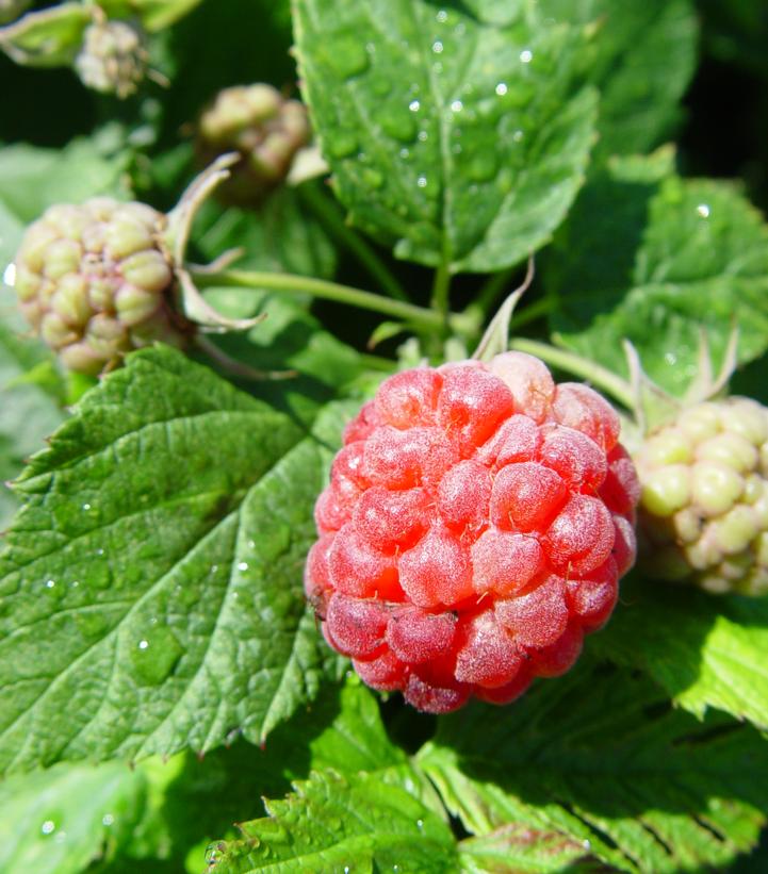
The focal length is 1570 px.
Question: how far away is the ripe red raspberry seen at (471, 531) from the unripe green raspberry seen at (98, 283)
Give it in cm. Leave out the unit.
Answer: 3.4

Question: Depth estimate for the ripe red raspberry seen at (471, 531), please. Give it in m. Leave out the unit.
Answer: 0.102

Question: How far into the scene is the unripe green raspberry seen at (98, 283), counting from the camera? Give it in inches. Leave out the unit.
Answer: 4.5

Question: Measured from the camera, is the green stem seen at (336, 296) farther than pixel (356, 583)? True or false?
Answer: True.

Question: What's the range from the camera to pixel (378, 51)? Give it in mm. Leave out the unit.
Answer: 125

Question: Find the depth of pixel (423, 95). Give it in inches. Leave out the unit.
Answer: 5.0

